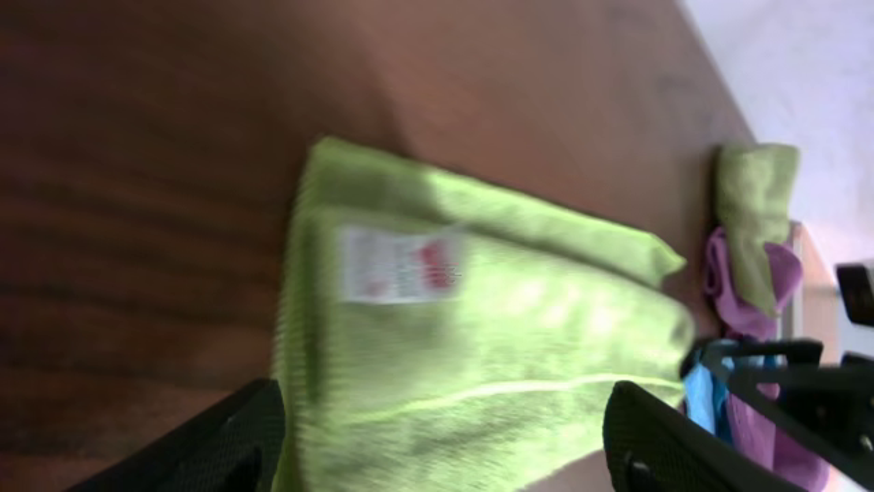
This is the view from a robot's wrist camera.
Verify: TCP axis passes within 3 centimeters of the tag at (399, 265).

yes

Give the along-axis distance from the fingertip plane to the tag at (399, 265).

approx. 0.050 meters

